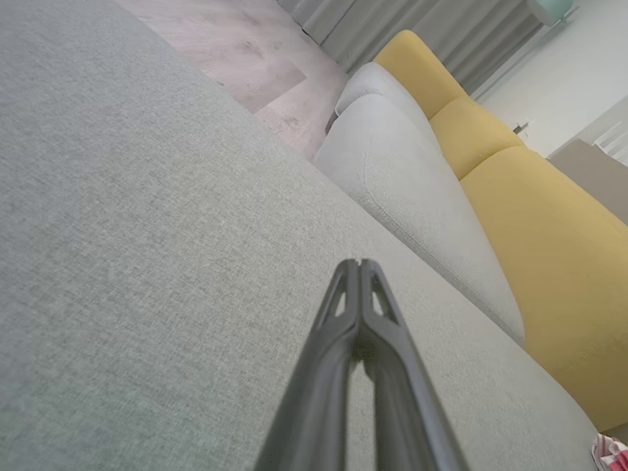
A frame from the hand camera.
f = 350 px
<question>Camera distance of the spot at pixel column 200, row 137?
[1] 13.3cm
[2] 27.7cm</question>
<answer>[2]</answer>
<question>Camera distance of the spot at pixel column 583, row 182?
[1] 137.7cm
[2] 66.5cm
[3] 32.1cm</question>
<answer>[1]</answer>
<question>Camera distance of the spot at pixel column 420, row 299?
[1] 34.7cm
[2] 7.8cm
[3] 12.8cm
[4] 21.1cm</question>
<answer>[1]</answer>
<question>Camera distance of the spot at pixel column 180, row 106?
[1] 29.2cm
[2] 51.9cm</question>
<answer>[1]</answer>
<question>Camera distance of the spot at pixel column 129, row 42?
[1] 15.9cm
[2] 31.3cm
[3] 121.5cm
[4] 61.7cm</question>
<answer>[2]</answer>
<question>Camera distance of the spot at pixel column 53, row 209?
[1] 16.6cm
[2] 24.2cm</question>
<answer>[1]</answer>
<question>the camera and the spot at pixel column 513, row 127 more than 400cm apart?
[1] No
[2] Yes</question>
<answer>[1]</answer>
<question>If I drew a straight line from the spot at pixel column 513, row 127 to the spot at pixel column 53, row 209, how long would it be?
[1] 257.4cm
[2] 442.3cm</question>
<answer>[1]</answer>
